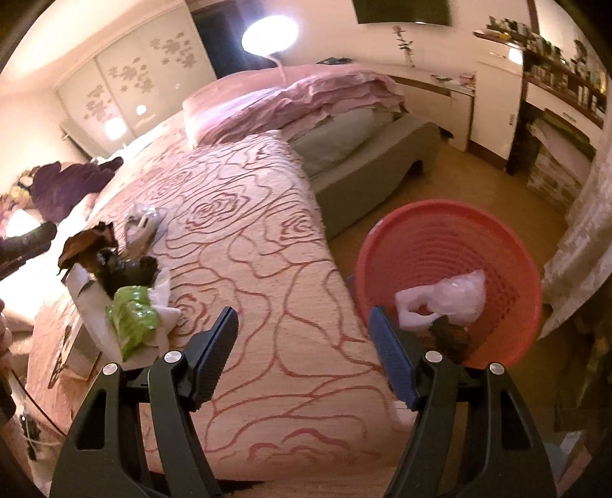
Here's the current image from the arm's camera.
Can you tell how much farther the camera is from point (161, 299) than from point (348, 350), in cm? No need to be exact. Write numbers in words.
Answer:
Three centimetres
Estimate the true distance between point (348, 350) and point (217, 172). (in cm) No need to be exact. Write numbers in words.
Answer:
Thirty centimetres
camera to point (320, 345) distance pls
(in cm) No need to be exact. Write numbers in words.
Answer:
Fourteen centimetres
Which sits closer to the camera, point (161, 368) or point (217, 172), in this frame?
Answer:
Point (161, 368)
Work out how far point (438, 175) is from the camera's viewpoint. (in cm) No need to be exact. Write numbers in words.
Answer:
One hundred four centimetres
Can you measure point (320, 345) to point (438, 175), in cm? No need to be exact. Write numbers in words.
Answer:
One hundred twenty-three centimetres
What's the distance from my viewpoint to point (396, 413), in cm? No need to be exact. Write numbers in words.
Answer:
Eleven centimetres
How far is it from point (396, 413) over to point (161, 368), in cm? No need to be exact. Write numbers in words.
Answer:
Twelve centimetres
